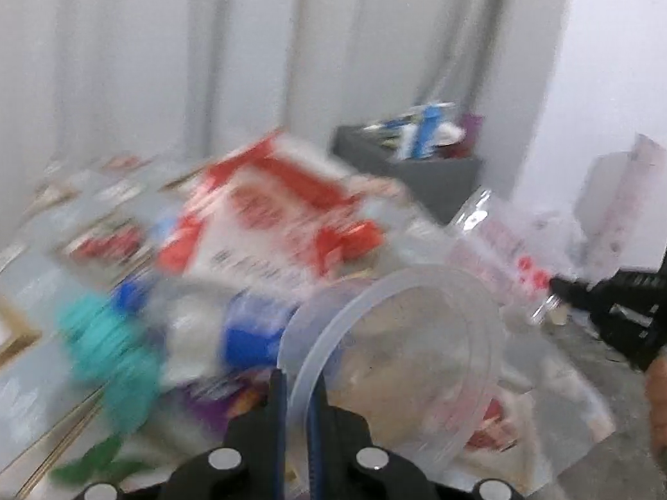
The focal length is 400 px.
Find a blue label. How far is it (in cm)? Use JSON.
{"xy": [255, 321], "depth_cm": 25.6}
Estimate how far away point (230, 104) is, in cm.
109.9
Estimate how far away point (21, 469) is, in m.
0.201
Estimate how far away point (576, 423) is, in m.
0.305
